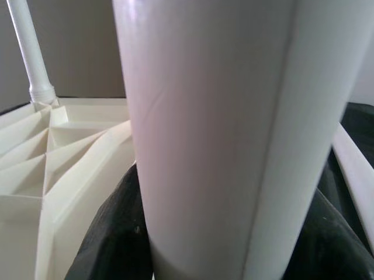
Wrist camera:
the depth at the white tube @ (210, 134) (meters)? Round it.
~0.05 m

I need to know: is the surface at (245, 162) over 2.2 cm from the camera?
Yes

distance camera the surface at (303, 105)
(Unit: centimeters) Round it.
~4 cm

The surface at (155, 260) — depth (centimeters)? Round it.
~6 cm

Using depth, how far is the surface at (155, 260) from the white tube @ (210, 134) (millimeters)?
~39 mm

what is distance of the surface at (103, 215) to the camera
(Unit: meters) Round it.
~0.06 m

